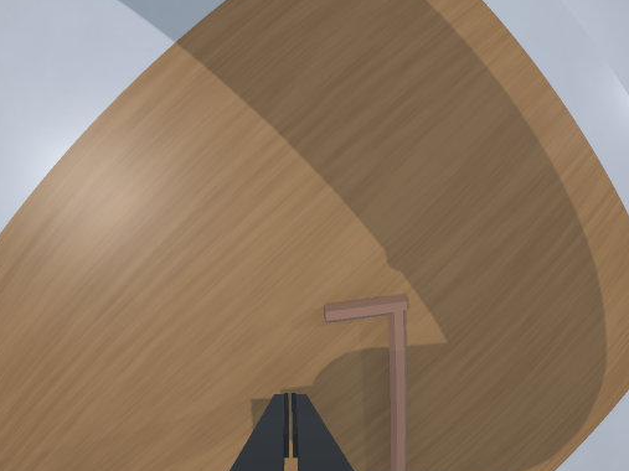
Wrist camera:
Question: From the camera's point of view, which is nearer: the hex key near (396, 362) or point (593, 31)?
Options: the hex key near (396, 362) | point (593, 31)
Answer: the hex key near (396, 362)

Question: What is the direct line distance between point (593, 31) and the hex key near (396, 362)?
Options: 2375 millimetres | 1133 millimetres
Answer: 1133 millimetres

Question: Find the distance between point (485, 391) and the camera.
Options: 165 millimetres | 102 millimetres
Answer: 165 millimetres

Question: Quick one: depth of point (393, 284)?
Options: 512 millimetres | 283 millimetres | 157 millimetres
Answer: 157 millimetres

Question: Taking depth into account, what's the distance between point (483, 340) and point (458, 310)?
Options: 34 millimetres | 19 millimetres
Answer: 19 millimetres

Question: Estimate the camera's range to point (589, 377).
Options: 173 millimetres | 272 millimetres
Answer: 173 millimetres

Question: How far does the camera sit from point (483, 340)?
Options: 116 millimetres | 163 millimetres
Answer: 163 millimetres

